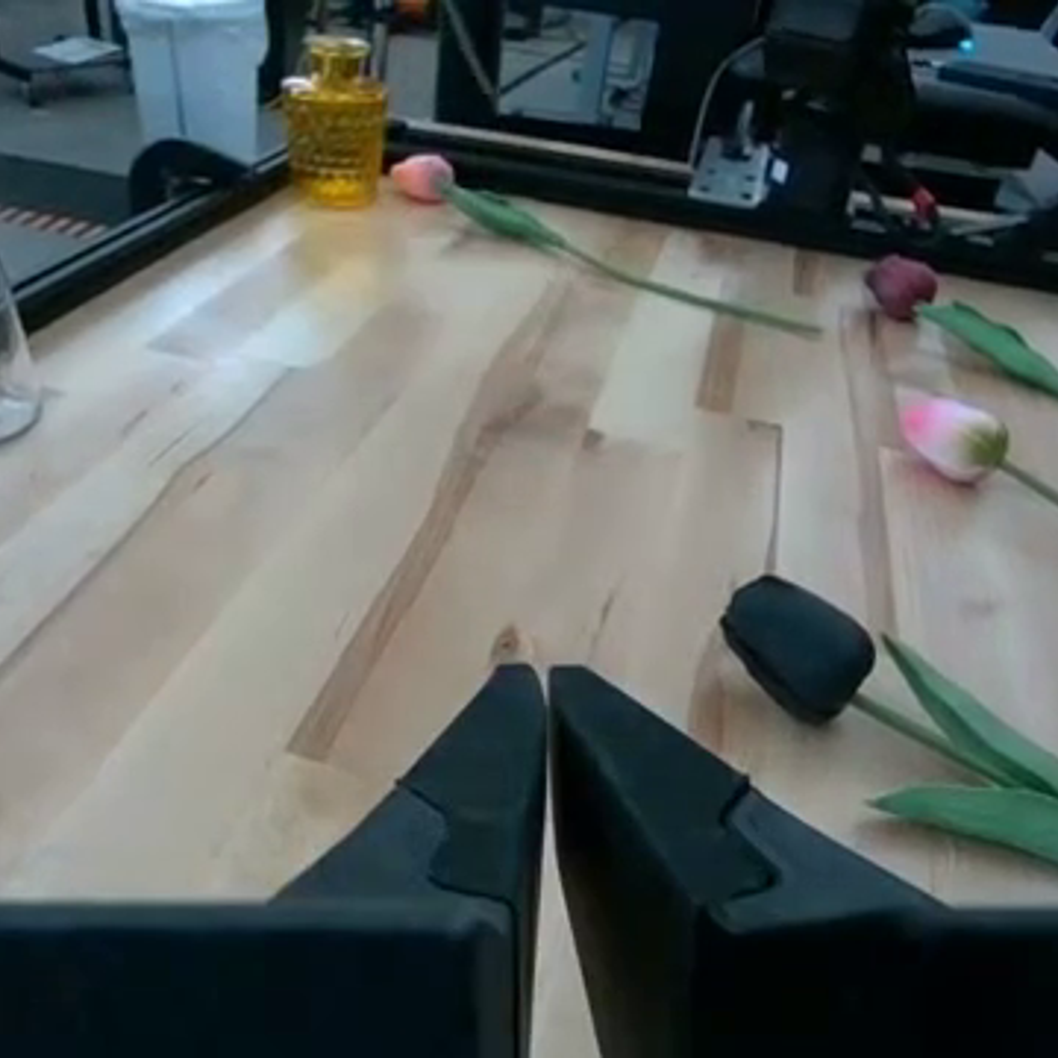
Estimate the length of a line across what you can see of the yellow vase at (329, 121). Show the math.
Real span ≈ 6.7 cm
Edges: (286, 121), (386, 121)
Apparent span = 386 - 286 = 100 px
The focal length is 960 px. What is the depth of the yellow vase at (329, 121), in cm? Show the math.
Depth = focal length * real span / apparent span = 960 * 6.7 / 100 = 64.3 cm
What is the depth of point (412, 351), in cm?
48.3
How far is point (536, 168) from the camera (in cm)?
71.2
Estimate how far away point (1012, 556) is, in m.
0.378
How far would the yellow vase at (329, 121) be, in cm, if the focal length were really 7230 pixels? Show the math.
Depth = focal length * real span / apparent span = 7230 * 6.7 / 100 = 484.4 cm
